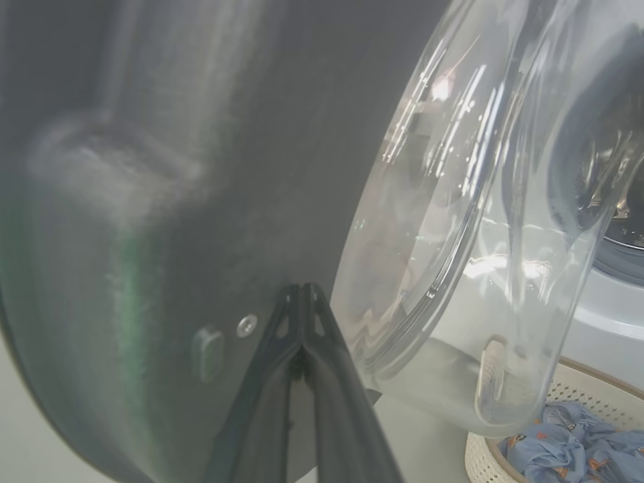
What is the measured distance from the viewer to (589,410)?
523mm

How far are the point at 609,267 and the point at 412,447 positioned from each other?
391 mm

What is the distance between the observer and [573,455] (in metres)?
0.433

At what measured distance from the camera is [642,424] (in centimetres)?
48.4

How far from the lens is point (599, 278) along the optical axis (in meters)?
0.459

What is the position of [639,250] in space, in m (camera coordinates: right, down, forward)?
(0.409, 0.011, 0.421)

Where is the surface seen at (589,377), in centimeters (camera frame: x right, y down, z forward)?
(42.2, 21.4, 50.8)

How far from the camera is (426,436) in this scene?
53.3cm

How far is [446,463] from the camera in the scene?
502 millimetres

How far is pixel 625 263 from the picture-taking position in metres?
0.436

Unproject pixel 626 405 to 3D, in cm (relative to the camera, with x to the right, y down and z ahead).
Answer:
(47.0, 25.3, 48.9)

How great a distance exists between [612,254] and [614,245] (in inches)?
0.55

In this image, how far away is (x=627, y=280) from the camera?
1.447ft

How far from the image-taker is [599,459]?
0.419 m
